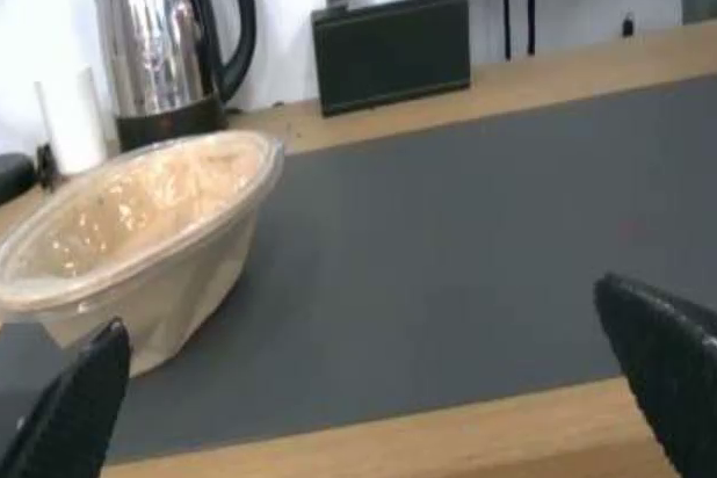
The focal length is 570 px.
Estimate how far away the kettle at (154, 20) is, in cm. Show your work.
Real span: about 20.1 cm
Opposite edges: (99, 27), (254, 8)
Span in the image = sqrt((254 - 99)^2 + (27 - 8)^2) = 156 px
Distance from the camera = focal length * real span / span in the image = 570 * 20.1 / 156 = 73.4 cm
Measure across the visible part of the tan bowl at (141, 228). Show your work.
Real span: about 12.8 cm
Opposite edges: (82, 176), (222, 300)
Span in the image = sqrt((222 - 82)^2 + (300 - 176)^2) = 187 px
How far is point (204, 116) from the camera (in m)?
0.748
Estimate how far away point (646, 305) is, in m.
0.106
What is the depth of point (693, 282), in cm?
29.7
